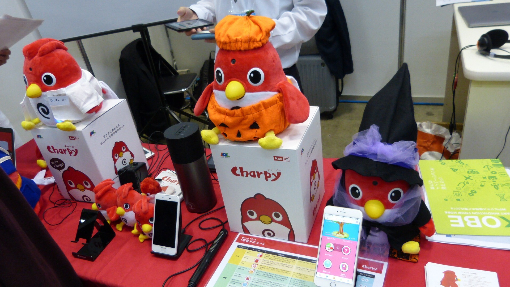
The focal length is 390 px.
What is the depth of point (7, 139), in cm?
126.8
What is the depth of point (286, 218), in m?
0.89
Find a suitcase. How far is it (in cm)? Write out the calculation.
Location: (318, 84)
Opposite edges: (305, 55), (332, 117)
Apparent span = √((332 − 305)² + (117 − 55)²) = 68 px
Real span ≈ 40.9 cm
Depth = focal length × real span / apparent span = 390 × 40.9 / 68 = 234.6 cm
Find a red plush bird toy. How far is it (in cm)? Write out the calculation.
Location: (386, 171)
Opposite edges: (386, 256), (403, 64)
Apparent span = √((403 − 386)² + (256 − 64)²) = 193 px
Real span ≈ 39.1 cm
Depth = focal length × real span / apparent span = 390 × 39.1 / 193 = 79.0 cm
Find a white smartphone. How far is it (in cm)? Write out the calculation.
Location: (166, 223)
Opposite edges: (165, 254), (167, 194)
Apparent span = √((167 − 165)² + (254 − 194)²) = 60 px
Real span ≈ 13.7 cm
Depth = focal length × real span / apparent span = 390 × 13.7 / 60 = 89.0 cm
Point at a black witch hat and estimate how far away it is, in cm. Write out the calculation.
Location: (389, 137)
Opposite edges: (376, 175), (404, 63)
Apparent span = √((404 − 376)² + (175 − 63)²) = 115 px
Real span ≈ 23.8 cm
Depth = focal length × real span / apparent span = 390 × 23.8 / 115 = 80.7 cm
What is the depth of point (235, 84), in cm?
76.1
